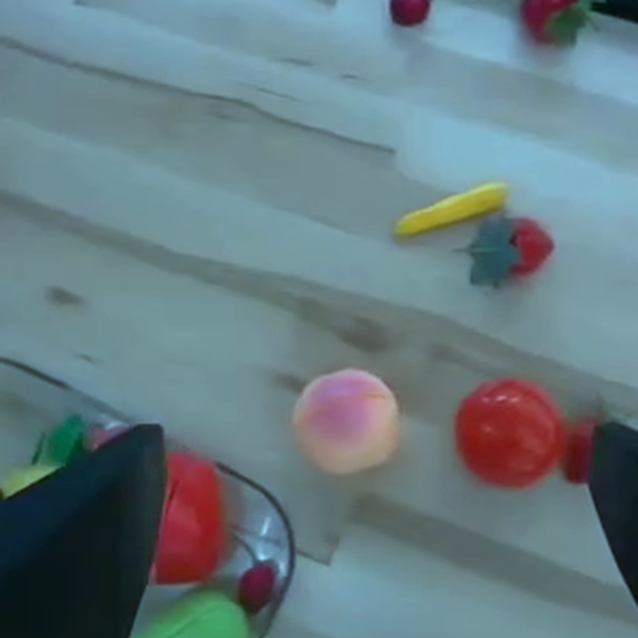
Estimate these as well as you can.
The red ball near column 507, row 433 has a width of 5 cm.
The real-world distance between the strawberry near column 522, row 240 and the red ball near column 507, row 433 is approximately 10 cm.
